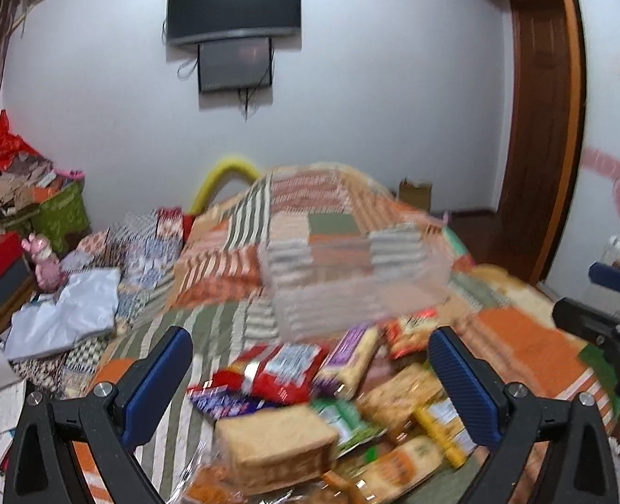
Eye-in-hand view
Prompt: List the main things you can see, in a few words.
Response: Snack packets, clear plastic bin, patterned bedding, wall screen, door, pink toy

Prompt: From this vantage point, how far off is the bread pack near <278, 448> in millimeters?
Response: 143 mm.

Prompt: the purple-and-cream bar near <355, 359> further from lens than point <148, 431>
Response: Yes.

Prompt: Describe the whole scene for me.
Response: A pile of packaged snacks lies on a colourful patterned cloth, with a clear plastic container just behind it. The room has pale walls, a dark screen mounted high up, and a brown door on the right. Clutter, including a pink toy and a white bag, sits on the left.

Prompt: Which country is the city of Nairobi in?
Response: Nairobi is in Kenya.

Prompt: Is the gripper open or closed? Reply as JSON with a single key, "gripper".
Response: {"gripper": "open"}

